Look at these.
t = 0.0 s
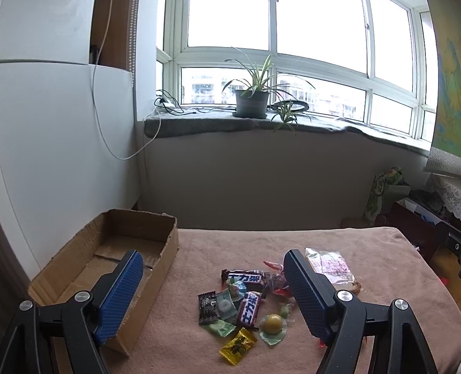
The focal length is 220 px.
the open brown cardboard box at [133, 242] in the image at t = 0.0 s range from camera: 399 mm
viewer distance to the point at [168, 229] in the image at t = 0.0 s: 398 mm
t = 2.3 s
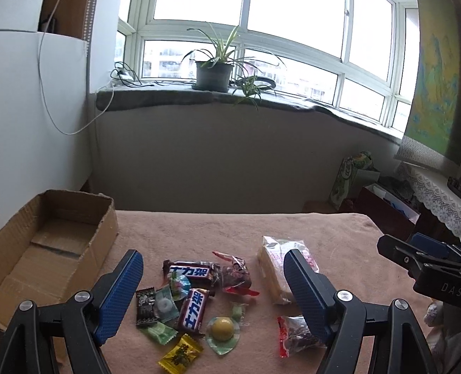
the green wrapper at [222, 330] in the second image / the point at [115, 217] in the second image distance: 234 mm
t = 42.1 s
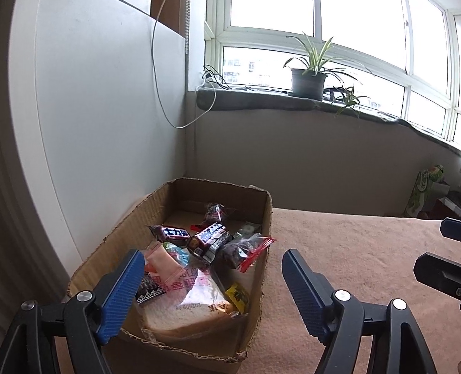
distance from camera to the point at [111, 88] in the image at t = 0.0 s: 544 mm
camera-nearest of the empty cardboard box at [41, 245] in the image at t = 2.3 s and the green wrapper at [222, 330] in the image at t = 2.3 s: the green wrapper
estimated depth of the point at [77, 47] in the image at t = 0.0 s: 329 mm
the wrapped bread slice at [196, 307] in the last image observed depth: 165 mm
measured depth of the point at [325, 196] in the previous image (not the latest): 1053 mm
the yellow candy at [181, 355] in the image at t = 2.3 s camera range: 171 mm
